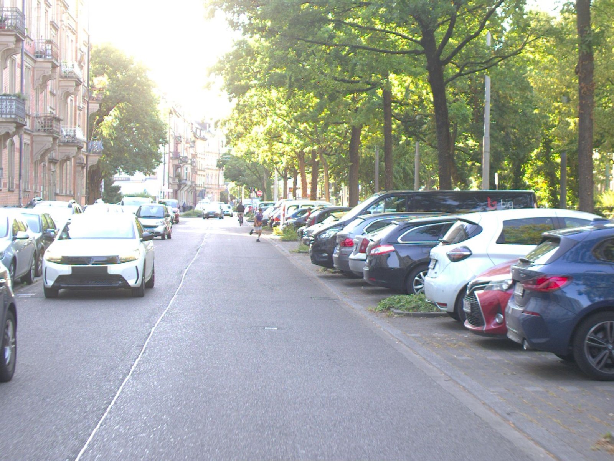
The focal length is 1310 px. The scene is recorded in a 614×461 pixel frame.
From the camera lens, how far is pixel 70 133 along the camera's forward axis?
67.5m

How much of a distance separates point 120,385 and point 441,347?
4984 mm

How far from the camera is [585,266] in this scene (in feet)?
39.3

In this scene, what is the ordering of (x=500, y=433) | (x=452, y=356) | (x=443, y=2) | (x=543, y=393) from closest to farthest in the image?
(x=500, y=433)
(x=543, y=393)
(x=452, y=356)
(x=443, y=2)

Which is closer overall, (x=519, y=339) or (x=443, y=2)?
(x=519, y=339)

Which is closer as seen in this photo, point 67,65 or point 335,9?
point 335,9

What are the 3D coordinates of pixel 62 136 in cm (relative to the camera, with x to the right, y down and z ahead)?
(-1215, -461, 6540)

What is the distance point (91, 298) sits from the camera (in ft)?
74.7

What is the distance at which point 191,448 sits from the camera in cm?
839

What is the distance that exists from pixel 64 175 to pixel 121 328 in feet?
188

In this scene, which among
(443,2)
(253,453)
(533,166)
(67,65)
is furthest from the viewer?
(533,166)

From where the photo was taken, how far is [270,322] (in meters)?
18.3

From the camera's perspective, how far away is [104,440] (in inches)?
337

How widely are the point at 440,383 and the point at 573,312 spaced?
4.49 ft

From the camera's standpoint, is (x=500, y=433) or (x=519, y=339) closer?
(x=500, y=433)

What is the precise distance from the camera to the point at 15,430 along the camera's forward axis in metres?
8.99

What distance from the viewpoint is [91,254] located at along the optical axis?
21.9m

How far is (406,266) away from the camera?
21833 mm

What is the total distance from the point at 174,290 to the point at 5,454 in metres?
16.8

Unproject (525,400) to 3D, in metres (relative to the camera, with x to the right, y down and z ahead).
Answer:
(1.83, 1.41, 11.00)

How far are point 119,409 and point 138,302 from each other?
11811 millimetres

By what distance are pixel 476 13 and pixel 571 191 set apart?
3922 cm

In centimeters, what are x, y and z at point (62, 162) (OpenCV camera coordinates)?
(-1323, -364, 7128)
